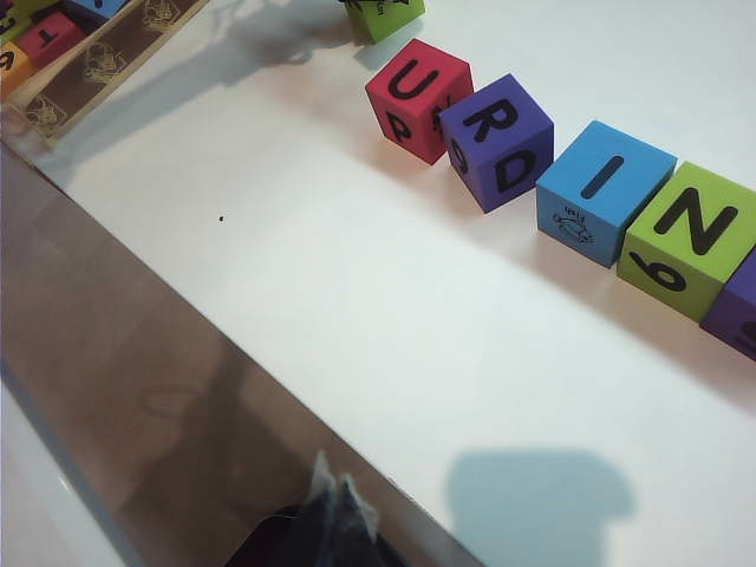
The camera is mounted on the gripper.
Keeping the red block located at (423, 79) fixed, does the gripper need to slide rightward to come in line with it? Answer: Yes.
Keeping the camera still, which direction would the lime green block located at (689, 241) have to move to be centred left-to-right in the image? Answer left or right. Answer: Left.
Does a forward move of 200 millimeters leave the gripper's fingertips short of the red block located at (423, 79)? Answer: Yes.
